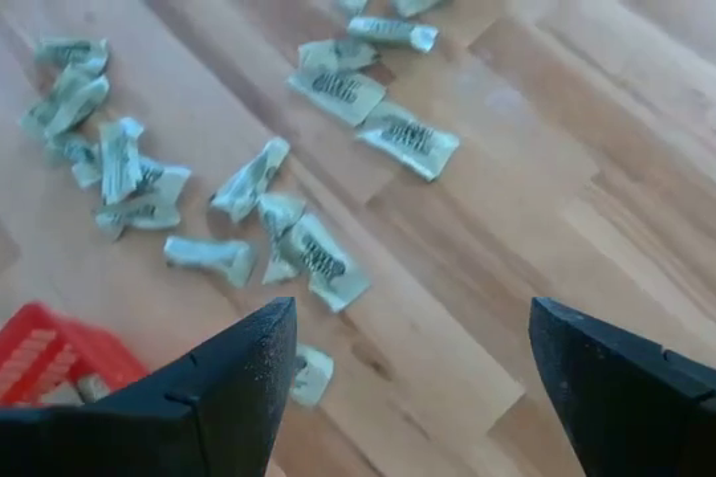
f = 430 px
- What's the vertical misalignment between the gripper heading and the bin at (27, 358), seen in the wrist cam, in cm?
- Down 9.0 cm.
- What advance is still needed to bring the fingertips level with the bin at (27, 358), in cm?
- ~10.3 cm.
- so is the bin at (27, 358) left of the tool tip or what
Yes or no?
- Yes.
